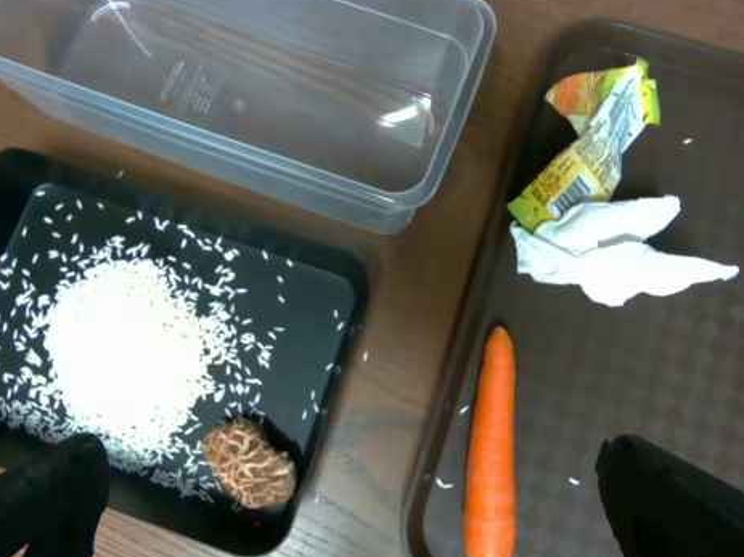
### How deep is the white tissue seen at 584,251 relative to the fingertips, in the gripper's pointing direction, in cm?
about 23.1 cm

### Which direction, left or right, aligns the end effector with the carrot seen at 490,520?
right

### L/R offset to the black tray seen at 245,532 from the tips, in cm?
6.9 cm left

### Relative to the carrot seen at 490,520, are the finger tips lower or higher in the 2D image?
higher

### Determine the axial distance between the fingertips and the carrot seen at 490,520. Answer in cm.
about 13.7 cm

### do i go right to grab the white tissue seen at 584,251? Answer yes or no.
yes

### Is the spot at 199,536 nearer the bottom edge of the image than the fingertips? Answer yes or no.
yes

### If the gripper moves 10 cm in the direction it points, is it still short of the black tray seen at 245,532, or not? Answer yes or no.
yes

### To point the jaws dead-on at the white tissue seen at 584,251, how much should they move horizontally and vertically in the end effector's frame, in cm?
14.2 cm right; 5.6 cm down

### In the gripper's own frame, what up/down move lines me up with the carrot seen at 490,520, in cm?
18.5 cm down

